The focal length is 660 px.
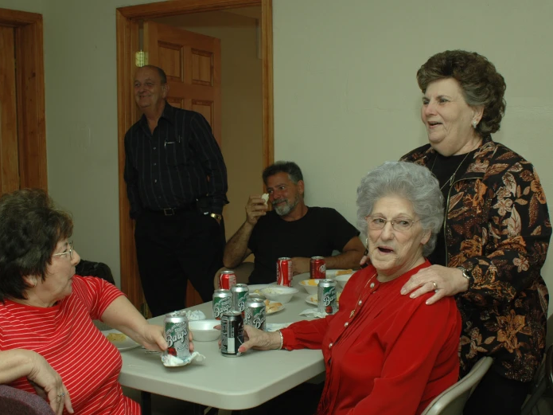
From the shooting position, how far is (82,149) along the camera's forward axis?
4616mm

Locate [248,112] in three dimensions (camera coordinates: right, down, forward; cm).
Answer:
(-24, -83, 573)

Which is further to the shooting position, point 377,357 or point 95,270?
point 95,270

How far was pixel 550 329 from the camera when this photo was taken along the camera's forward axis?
2517 millimetres

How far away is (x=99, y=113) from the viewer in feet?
14.7

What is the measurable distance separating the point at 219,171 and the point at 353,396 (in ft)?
8.01

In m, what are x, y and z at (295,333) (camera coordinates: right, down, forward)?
(0.06, 0.37, 1.94)

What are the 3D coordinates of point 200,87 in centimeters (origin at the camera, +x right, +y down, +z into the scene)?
(-54, -85, 466)

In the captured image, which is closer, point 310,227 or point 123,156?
point 310,227

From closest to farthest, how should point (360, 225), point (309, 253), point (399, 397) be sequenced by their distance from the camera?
point (399, 397), point (360, 225), point (309, 253)

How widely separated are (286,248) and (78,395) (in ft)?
6.62

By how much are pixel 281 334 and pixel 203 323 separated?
29 cm

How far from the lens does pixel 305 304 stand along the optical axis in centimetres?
248

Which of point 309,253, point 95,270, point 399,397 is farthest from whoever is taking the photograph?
point 95,270

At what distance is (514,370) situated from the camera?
1893mm

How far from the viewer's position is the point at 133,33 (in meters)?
4.35

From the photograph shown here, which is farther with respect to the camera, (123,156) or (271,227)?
(123,156)

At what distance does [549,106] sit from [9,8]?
3489mm

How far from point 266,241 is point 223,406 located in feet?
6.59

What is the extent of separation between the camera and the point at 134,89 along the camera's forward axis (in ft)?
13.3

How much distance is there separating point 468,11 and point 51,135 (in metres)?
3.07

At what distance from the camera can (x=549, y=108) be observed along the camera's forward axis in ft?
9.70

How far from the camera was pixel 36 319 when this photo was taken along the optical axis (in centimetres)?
155
